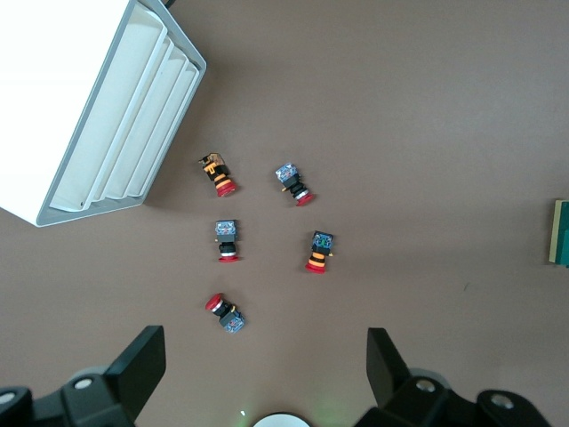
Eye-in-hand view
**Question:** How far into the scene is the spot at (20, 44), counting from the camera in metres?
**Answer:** ~0.348 m

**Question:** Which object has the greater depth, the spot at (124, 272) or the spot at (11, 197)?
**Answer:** the spot at (124, 272)

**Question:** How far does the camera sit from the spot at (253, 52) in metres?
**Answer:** ~0.623 m

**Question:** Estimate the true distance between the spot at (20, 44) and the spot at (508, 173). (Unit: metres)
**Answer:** ~0.762 m

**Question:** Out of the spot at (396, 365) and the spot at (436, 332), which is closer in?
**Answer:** the spot at (396, 365)

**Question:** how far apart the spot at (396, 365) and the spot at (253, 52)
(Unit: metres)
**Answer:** ~0.622 m

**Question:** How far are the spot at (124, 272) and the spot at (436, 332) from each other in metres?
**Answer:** ~0.635 m

